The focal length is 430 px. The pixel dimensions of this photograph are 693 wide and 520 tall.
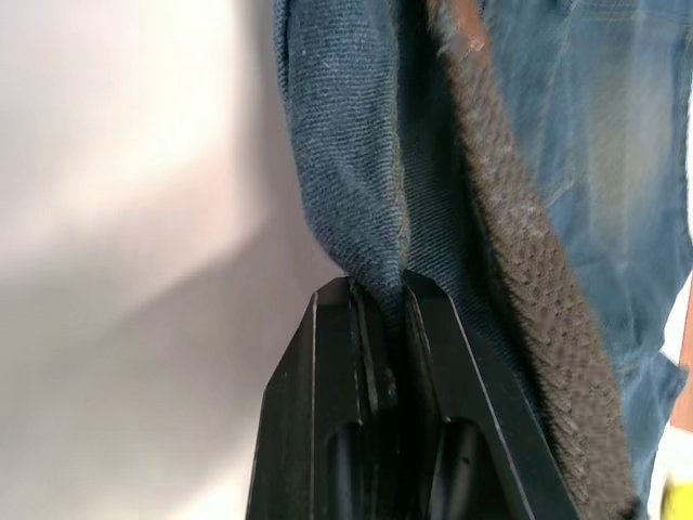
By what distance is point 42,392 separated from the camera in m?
0.08

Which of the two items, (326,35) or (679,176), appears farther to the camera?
(679,176)

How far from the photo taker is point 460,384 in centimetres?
6.1

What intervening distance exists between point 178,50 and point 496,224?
80 mm

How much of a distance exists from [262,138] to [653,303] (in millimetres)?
299

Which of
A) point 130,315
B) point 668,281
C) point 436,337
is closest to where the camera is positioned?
point 436,337

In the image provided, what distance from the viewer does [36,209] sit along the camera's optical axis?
0.08 meters

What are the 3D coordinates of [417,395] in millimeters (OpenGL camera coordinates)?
(11, -21, -63)

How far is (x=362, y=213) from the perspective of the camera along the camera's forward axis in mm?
85

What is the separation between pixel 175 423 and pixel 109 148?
0.209ft

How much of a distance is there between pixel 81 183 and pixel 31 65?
0.02 metres

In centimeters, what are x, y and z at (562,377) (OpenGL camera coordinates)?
(4.6, -2.6, -8.7)

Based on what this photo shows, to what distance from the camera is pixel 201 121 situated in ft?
0.32

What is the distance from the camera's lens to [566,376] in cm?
8.8

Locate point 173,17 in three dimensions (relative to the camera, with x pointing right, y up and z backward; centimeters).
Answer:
(-3.7, 5.1, -9.2)

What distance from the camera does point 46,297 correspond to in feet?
0.27

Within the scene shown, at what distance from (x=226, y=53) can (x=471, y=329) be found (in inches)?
3.17

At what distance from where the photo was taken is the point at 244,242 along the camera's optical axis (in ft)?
0.34

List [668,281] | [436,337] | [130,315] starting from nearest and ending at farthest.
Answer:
[436,337]
[130,315]
[668,281]

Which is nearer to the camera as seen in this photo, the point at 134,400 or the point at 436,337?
the point at 436,337

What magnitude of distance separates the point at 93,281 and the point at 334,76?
6.6 cm

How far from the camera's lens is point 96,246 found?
0.286ft

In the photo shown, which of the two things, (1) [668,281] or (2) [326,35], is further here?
(1) [668,281]
